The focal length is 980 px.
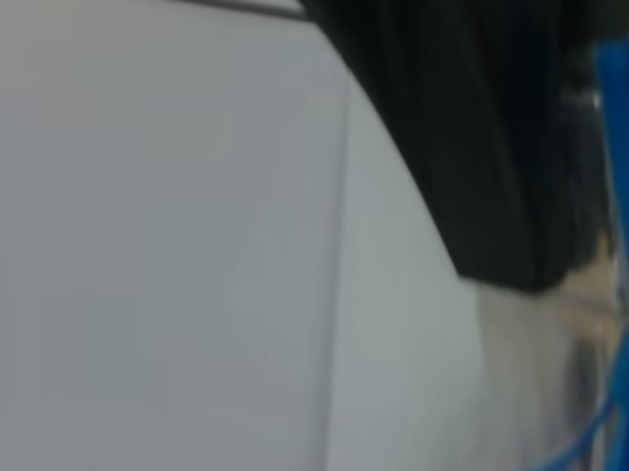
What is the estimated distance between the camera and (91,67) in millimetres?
583

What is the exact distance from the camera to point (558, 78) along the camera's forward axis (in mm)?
144

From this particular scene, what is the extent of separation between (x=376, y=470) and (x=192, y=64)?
259 mm

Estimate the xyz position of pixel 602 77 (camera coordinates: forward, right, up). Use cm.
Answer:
(14.2, 4.1, 2.3)

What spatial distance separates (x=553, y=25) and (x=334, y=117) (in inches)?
18.58

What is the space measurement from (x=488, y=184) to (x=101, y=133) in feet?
1.493

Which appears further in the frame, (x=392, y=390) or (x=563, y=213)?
(x=392, y=390)

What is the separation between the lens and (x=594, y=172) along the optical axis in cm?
14.9

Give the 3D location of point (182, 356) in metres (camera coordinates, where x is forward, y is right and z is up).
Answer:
(0.581, -0.077, -0.071)

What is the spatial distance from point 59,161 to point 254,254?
12.3cm

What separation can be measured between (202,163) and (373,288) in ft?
0.433

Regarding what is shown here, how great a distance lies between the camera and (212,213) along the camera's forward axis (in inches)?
23.22

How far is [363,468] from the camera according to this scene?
541mm

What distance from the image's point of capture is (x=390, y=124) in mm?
167

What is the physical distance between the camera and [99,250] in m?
0.575

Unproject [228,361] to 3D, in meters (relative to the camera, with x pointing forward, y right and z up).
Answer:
(0.587, -0.051, -0.075)

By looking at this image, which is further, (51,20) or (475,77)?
(51,20)

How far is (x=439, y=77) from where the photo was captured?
153 mm

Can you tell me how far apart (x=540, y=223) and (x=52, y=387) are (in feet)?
1.505

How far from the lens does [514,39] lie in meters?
0.137
